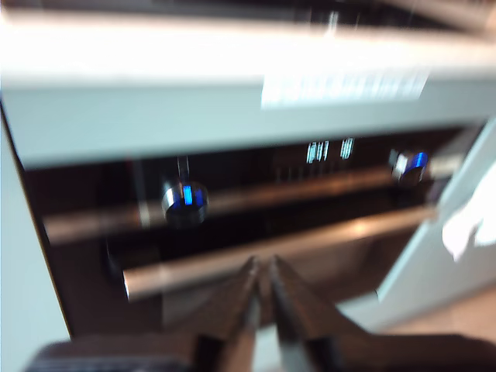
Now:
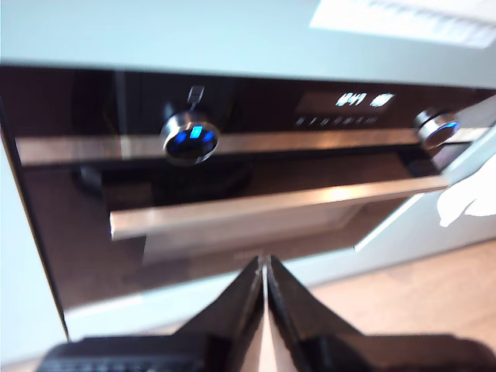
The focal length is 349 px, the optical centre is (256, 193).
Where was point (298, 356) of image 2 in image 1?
on the gripper
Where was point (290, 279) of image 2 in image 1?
on the gripper
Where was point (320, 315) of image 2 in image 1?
on the gripper
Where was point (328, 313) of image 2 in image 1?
on the gripper
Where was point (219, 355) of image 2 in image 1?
on the gripper
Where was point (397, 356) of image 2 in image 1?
on the gripper
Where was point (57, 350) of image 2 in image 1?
on the gripper
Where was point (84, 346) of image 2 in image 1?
on the gripper
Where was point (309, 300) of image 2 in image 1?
on the gripper
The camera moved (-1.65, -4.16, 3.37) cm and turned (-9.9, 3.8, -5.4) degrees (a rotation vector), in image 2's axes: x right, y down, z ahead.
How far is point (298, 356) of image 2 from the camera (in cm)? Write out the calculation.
Same point in image 1: it moves with the camera, so can't triangulate
Depth ≈ 7.6 cm
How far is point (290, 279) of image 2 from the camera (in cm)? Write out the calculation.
Same point in image 1: it moves with the camera, so can't triangulate
Depth ≈ 10.9 cm
